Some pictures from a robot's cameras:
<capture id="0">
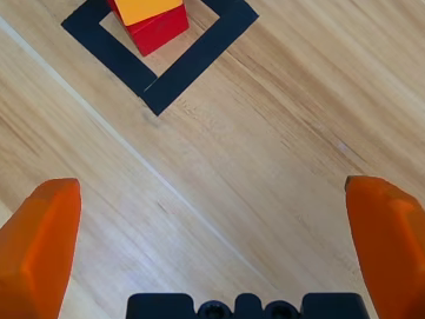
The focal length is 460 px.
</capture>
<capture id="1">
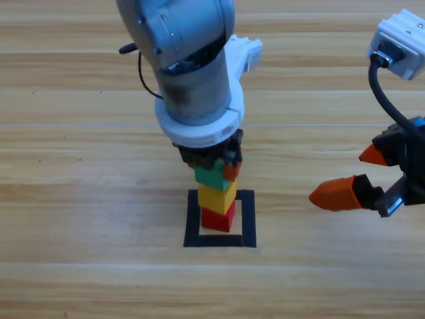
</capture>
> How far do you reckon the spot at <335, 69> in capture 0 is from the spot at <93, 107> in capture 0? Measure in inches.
Approx. 6.8 inches
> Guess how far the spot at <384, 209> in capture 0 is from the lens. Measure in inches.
Approx. 4.7 inches
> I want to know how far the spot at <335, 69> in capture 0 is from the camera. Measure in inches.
Approx. 12.8 inches
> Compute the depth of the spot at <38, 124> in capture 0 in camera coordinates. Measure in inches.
Approx. 12.8 inches
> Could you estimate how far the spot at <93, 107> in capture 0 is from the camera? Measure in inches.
Approx. 12.9 inches
